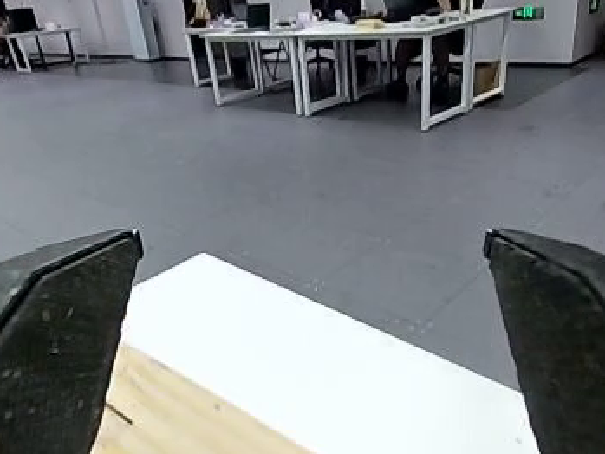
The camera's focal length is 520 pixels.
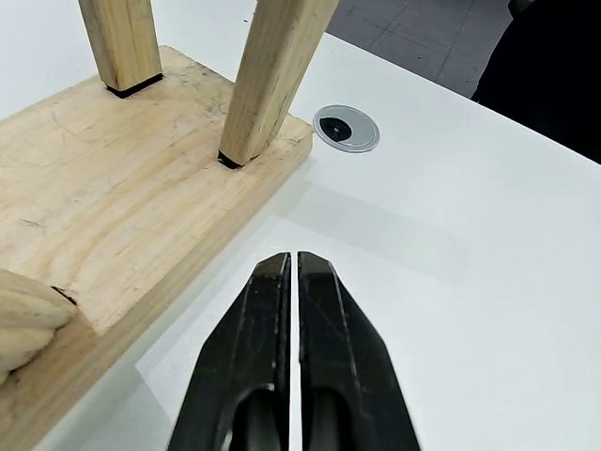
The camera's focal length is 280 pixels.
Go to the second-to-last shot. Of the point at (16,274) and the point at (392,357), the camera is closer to the point at (16,274).
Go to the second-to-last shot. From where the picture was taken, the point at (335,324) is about 53 cm away.
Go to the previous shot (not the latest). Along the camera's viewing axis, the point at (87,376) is 8 cm out.
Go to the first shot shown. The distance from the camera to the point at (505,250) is 10 cm.
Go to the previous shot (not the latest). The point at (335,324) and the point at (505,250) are 44 cm apart.
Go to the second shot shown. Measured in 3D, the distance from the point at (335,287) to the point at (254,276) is 2 cm.
